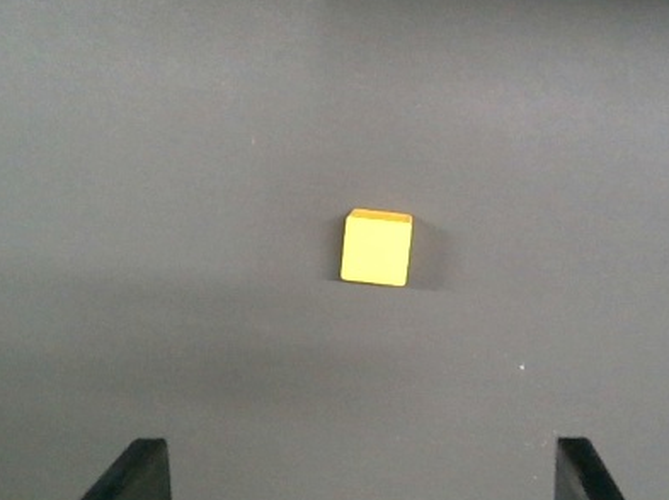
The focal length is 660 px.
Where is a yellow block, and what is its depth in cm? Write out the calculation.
Position in the image: (378, 235)
Endpoints: (372, 283), (380, 211)
Size in the image = sqrt((380 - 372)**2 + (283 - 211)**2) = 72 px
Real size ~ 5.6 cm
Depth = focal length * real size / size in the image = 660 * 5.6 / 72 = 51.3 cm
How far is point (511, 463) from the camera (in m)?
0.579
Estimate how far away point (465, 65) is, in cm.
53.1
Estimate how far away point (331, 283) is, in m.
0.560
